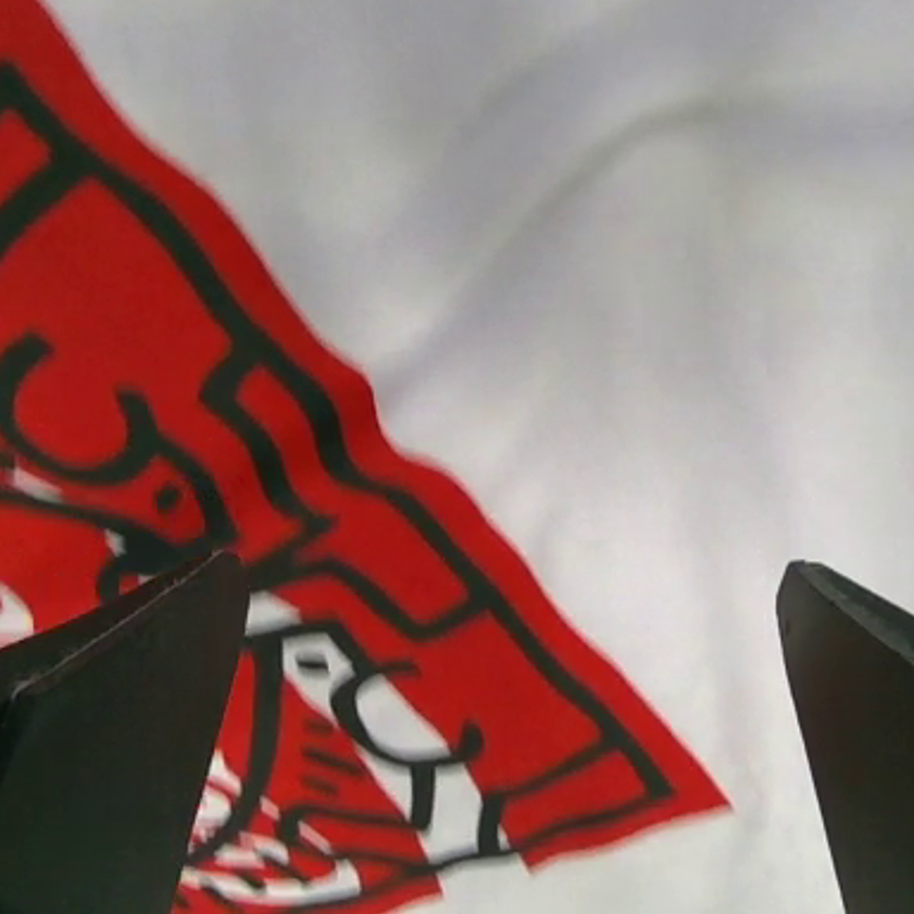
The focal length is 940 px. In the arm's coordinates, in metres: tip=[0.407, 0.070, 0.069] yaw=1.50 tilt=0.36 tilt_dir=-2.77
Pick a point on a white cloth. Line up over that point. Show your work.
White cloth: at (834, 224)
Spot straight below the gripper: (549, 419)
Gap right in the picture ≈ 0.050 m
Gap up in the picture ≈ 0.044 m
Picture right, in the arm's axes = (cos(yaw), sin(yaw)) = (cos(1.50), sin(1.50)) = (0.071, 0.997)
Picture up, in the arm's axes = (-sin(yaw), cos(yaw)) = (-0.997, 0.071)
Move = gap right × picture right + gap up × picture up = 0.050 × (0.071, 0.997) + 0.044 × (-0.997, 0.071) = (-0.040, 0.053) m
New position = tip + move = (0.407, 0.070) + (-0.040, 0.053) = (0.367, 0.123) m
Distance to move = √((-0.040)² + 0.053²) = 0.066 m
Lined up to begin with (within 0.02 m)? 0.066 ≥ 0.02, so no
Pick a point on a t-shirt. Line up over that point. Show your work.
T-shirt: at (543, 265)
Spot straight below the gripper: (549, 419)
Gap right in the picture ≈ -0.001 m
Gap up in the picture ≈ 0.034 m
Picture right, in the arm's axes = (cos(yaw), sin(yaw)) = (cos(1.50), sin(1.50)) = (0.071, 0.997)
Picture up, in the arm's axes = (-sin(yaw), cos(yaw)) = (-0.997, 0.071)
Move = gap right × picture right + gap up × picture up = -0.001 × (0.071, 0.997) + 0.034 × (-0.997, 0.071) = (-0.034, 0.001) m
New position = tip + move = (0.407, 0.070) + (-0.034, 0.001) = (0.373, 0.071) m
Distance to move = √((-0.034)² + 0.001²) = 0.034 m
Lined up to begin with (within 0.02 m)? 0.034 ≥ 0.02, so no
